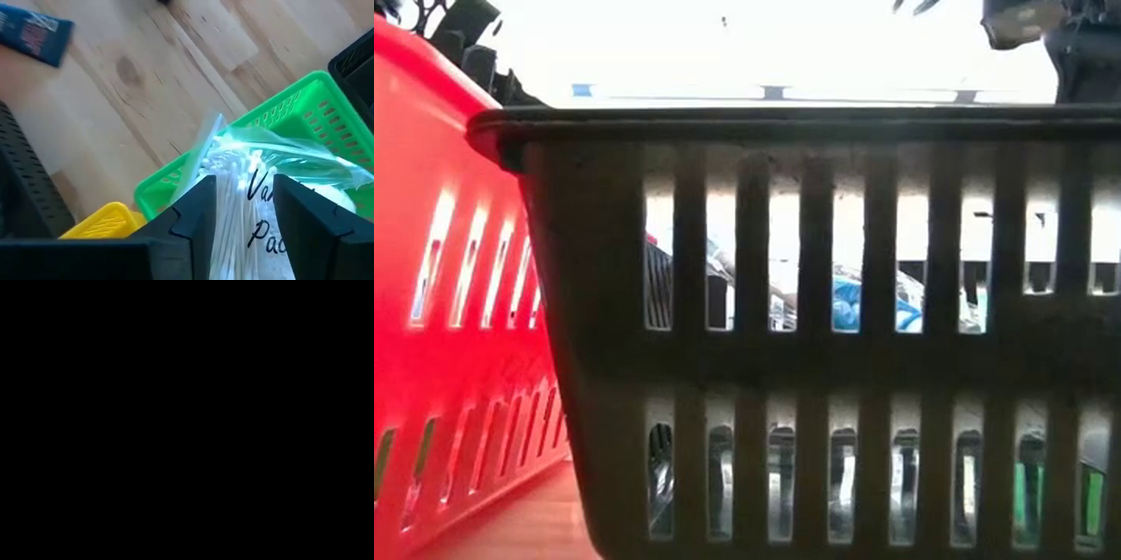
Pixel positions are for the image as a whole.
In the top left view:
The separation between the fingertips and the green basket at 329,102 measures 0.10 m.
